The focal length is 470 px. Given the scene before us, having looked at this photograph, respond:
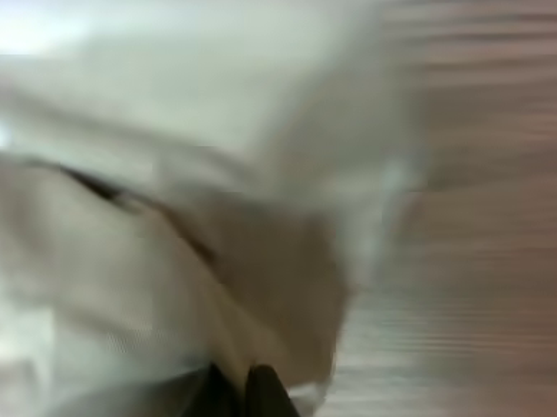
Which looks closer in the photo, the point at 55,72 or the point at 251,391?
the point at 251,391

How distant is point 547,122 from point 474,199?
0.04 meters

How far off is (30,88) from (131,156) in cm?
5.2

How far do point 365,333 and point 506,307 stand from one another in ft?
0.18

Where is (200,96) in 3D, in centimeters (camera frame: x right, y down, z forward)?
(-2.9, -4.1, 17.0)

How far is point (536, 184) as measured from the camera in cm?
17.6

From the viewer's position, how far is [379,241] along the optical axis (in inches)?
7.13

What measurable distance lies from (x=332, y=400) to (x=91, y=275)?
123mm

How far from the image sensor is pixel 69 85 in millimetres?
178

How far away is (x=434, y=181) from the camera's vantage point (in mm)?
182

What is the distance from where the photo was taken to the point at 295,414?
70mm

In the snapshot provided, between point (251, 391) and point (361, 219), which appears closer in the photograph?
point (251, 391)

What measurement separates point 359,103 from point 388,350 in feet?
0.35

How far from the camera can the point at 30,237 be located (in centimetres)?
17.4

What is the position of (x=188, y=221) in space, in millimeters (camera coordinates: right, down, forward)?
(-35, 5, 179)

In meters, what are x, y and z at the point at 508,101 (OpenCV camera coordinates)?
(0.080, -0.038, 0.170)

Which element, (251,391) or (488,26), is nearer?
(251,391)

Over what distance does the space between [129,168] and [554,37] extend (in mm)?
156

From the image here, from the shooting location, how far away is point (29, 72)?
0.18 m

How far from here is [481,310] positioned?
192mm

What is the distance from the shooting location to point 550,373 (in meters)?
0.19
